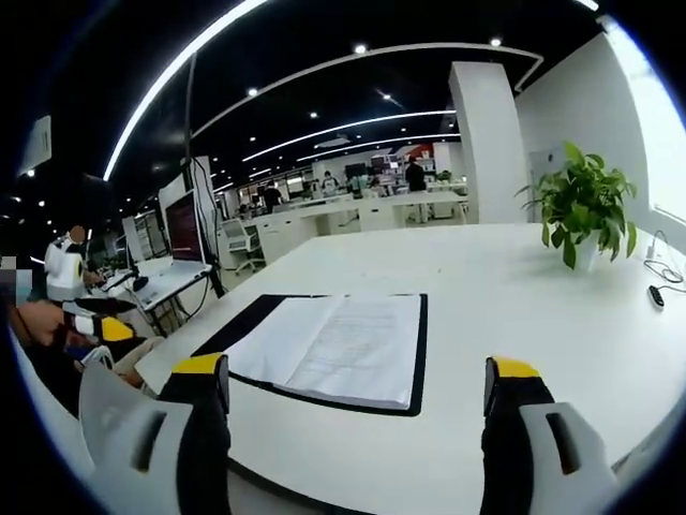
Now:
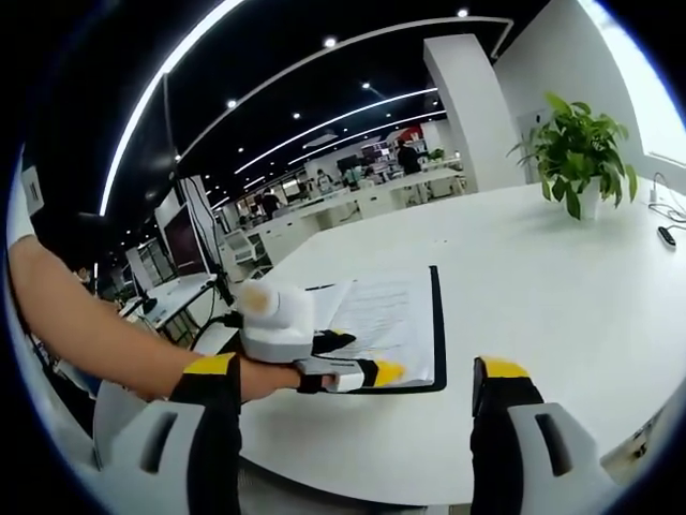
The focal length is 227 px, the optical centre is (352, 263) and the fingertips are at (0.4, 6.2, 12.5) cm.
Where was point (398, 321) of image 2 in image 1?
[383, 343]
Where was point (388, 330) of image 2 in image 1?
[372, 351]
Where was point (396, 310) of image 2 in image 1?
[382, 332]
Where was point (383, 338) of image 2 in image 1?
[366, 358]
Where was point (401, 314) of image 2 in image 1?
[386, 337]
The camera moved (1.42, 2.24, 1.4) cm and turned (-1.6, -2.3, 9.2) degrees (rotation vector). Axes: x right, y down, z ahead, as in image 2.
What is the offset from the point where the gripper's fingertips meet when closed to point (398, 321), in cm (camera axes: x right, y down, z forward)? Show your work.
In image 1: (383, 343)
Lens distortion: too large to triangulate
Depth by eye ≈ 34.9 cm
Right of the camera ≈ 7.3 cm
Down from the camera ≈ 9.3 cm
From the fingertips = (right, down, depth) - fingertips = (7.3, 9.3, 34.9) - (0.4, 6.2, 12.5) = (6.9, 3.1, 22.4) cm
Between the fingers? no
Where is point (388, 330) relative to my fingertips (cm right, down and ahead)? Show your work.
In image 1: (372, 351)
Lens distortion: too large to triangulate
Depth by eye ≈ 33.5 cm
Right of the camera ≈ 5.5 cm
Down from the camera ≈ 10.4 cm
From the fingertips = (right, down, depth) - fingertips = (5.5, 10.4, 33.5) - (0.4, 6.2, 12.5) = (5.1, 4.2, 21.0) cm
Between the fingers? no
